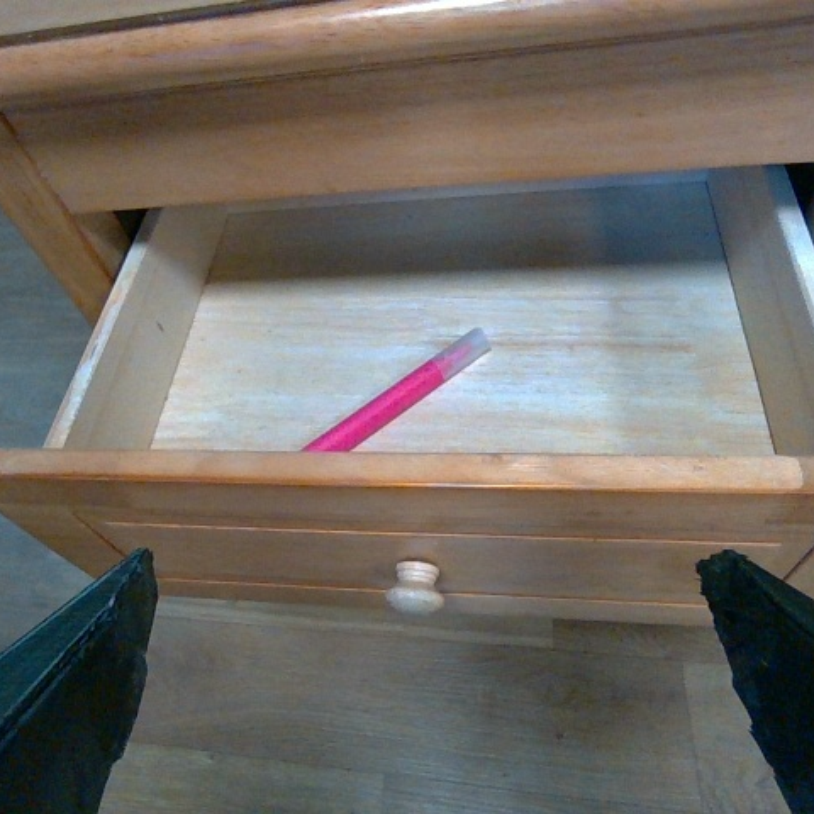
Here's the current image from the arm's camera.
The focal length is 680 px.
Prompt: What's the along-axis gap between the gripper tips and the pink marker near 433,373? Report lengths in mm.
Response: around 264 mm

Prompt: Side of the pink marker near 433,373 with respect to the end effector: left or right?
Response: right

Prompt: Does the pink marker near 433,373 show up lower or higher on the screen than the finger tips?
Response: higher

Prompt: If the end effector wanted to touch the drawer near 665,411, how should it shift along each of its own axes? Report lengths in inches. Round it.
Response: 6 in right, 4 in down, 9 in forward

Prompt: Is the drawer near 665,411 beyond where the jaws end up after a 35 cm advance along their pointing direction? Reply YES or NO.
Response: NO

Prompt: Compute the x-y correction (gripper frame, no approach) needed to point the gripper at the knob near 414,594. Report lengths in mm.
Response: 13 mm right, 134 mm down

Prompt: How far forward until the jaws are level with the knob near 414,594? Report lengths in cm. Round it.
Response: around 13 cm

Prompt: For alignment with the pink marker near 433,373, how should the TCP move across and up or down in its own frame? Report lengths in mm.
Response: 30 mm right, 100 mm down

